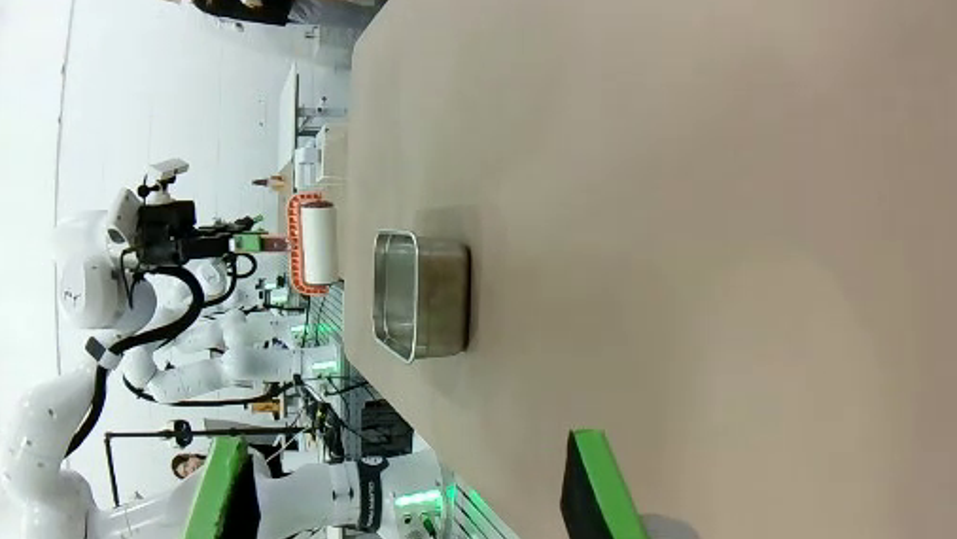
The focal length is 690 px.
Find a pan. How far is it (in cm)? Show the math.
Position in the image: (420, 292)
Edge pixels: (422, 237), (422, 358)
Span in the image = 358 − 237 = 121 px
Real span ≈ 11.1 cm
Depth = focal length × real span ÷ span in the image = 690 × 11.1 ÷ 121 = 63.3 cm
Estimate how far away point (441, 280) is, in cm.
63.1
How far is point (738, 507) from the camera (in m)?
0.297
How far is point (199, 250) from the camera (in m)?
0.884
